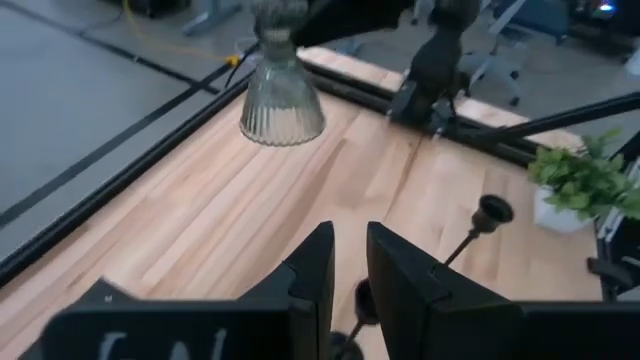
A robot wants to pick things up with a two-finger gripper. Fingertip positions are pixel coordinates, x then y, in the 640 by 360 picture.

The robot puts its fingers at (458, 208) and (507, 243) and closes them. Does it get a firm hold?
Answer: Yes

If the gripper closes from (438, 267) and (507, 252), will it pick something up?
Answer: No

